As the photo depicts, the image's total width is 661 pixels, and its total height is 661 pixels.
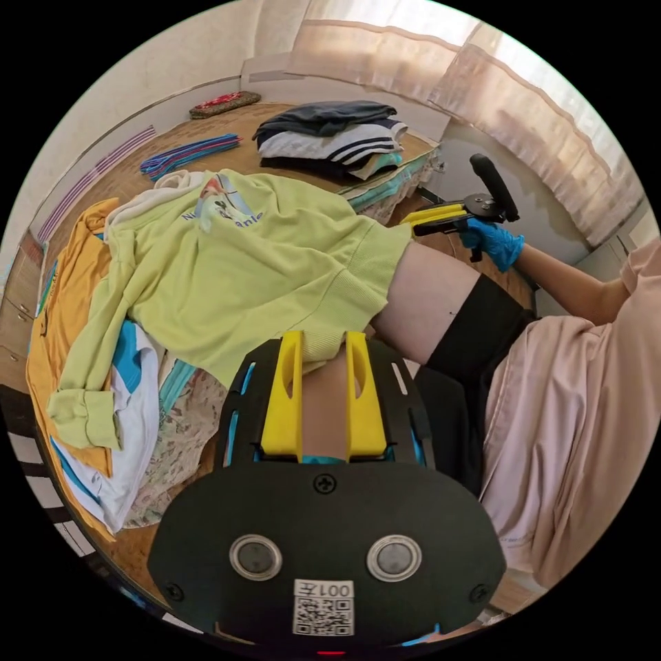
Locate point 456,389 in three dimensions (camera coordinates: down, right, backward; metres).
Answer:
(0.070, 0.156, -0.211)

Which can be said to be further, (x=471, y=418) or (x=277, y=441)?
(x=471, y=418)

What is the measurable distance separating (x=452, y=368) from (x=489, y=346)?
62 mm

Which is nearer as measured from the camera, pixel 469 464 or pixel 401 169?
pixel 469 464

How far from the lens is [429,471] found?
47mm

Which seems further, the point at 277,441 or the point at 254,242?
the point at 254,242

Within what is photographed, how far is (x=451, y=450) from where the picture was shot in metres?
0.16

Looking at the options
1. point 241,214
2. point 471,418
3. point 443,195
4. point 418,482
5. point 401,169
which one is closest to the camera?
point 418,482

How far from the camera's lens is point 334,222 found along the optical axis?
30.6cm

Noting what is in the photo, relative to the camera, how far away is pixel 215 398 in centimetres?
41.8

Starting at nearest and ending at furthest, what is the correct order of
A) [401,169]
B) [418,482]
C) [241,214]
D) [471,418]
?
[418,482]
[471,418]
[241,214]
[401,169]

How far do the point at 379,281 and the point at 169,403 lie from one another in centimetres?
38.7

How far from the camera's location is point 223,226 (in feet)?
0.80

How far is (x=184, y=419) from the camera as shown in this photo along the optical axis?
29.2cm

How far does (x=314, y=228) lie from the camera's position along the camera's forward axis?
0.30 m

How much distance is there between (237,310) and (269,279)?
63mm

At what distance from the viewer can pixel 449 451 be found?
0.16 metres

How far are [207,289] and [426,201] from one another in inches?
79.39

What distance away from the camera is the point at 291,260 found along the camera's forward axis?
0.26 metres

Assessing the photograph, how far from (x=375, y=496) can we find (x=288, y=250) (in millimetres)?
291

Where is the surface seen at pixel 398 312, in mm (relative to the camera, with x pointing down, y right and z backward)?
(-32, 95, -275)

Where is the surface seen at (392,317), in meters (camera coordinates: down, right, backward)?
(-0.024, 0.087, -0.281)

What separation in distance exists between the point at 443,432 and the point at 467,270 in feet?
0.82
